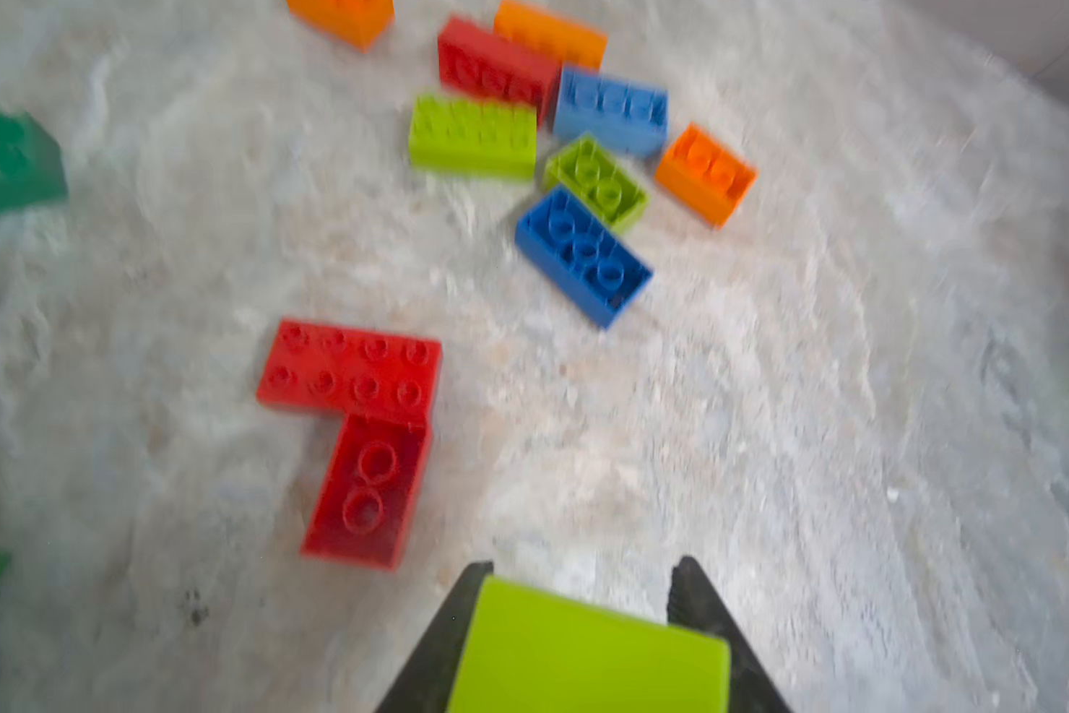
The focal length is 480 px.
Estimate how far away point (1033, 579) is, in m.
0.229
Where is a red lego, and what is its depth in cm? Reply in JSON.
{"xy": [363, 516], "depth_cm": 16.9}
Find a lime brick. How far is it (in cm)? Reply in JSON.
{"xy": [555, 654], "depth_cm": 6.2}
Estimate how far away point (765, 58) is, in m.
0.335
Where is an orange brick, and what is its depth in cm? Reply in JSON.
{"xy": [344, 1], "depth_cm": 25.4}
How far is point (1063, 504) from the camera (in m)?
0.251
